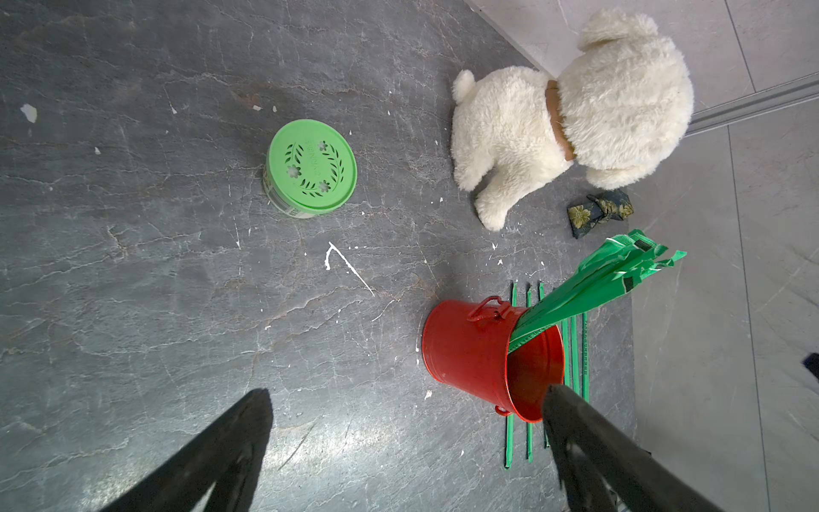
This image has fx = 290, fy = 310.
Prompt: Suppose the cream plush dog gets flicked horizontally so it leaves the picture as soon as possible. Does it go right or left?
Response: Right.

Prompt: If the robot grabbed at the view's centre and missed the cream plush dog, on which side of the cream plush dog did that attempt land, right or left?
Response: Left.

